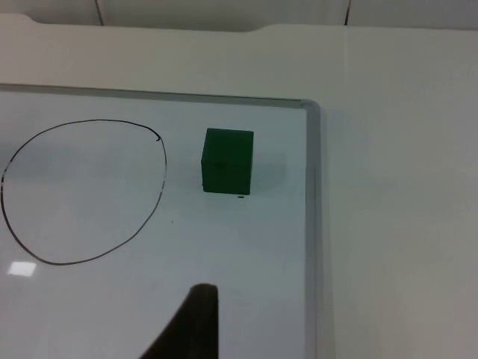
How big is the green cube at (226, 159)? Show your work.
Actual size ≈ 6.7 cm
Edges: (224, 193), (229, 129)
Size in pixels = √((229 - 224)² + (193 - 129)²) = 64 px
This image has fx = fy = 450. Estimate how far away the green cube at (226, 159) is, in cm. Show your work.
Distance = focal length · actual size / size in pixels = 450 · 6.7 / 64 = 47.1 cm
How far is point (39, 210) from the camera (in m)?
0.477
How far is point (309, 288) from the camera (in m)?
0.414
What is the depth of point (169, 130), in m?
0.559
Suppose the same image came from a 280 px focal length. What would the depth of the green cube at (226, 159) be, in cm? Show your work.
Distance = focal length · actual size / size in pixels = 280 · 6.7 / 64 = 29.3 cm
